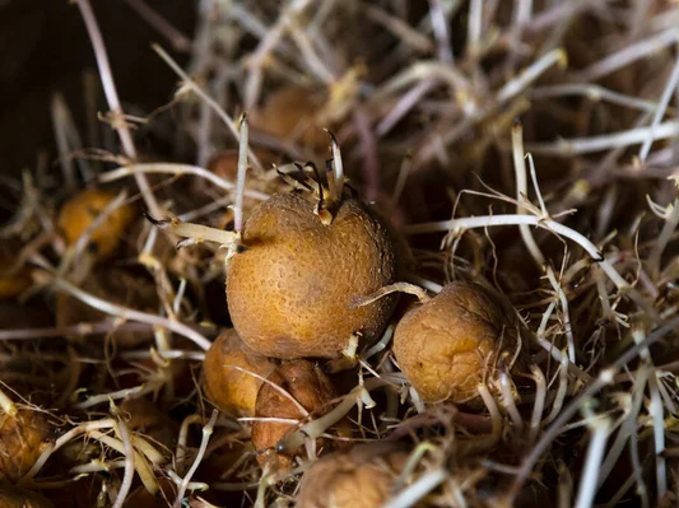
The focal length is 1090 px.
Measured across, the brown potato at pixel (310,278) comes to 6.0 centimeters.
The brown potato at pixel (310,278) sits 35.5 centimeters from the camera.
